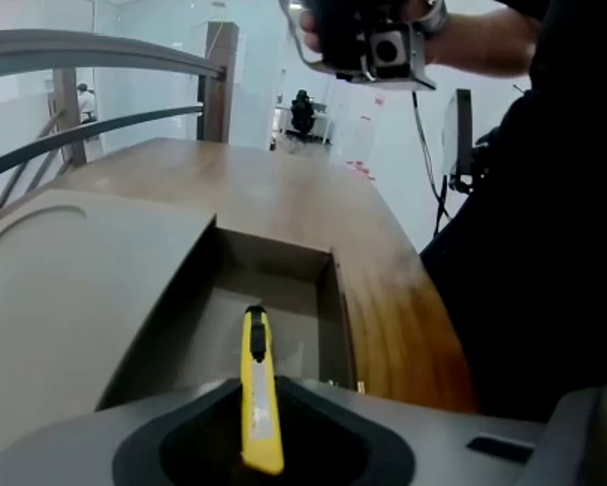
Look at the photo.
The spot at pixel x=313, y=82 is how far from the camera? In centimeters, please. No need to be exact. 490 centimeters.
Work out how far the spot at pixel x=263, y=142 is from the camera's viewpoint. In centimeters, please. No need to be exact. 315 centimeters.
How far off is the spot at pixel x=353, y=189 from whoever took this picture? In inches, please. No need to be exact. 19 inches.
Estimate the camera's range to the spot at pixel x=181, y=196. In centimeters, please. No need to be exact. 29 centimeters.
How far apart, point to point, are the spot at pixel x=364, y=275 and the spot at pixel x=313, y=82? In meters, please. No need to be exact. 6.02 meters.
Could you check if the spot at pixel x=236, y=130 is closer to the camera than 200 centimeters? No.
